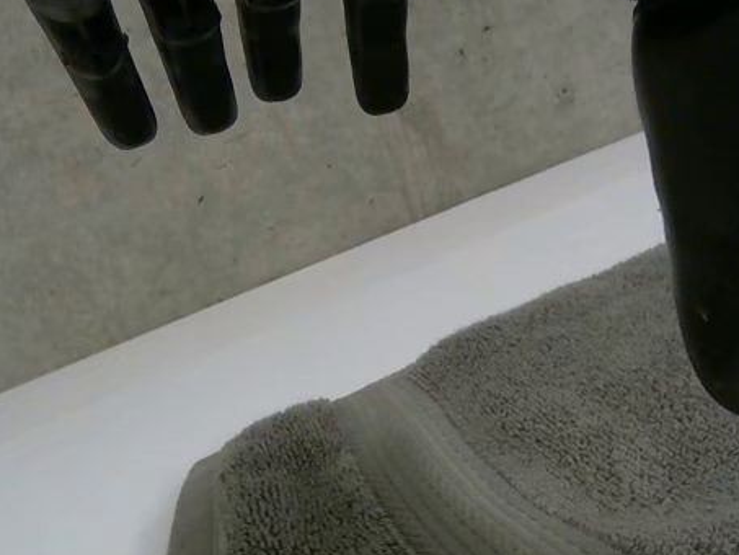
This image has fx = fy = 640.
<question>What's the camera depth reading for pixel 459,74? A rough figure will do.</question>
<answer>about 68 cm</answer>
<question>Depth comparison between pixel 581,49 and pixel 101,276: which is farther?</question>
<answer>pixel 581,49</answer>
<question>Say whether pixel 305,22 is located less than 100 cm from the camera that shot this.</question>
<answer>yep</answer>
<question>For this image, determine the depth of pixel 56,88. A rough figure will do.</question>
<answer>about 56 cm</answer>
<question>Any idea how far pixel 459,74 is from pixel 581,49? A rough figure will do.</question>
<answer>about 16 cm</answer>
